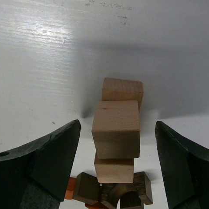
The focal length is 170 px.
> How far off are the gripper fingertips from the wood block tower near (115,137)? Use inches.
Close to 1.7 in.
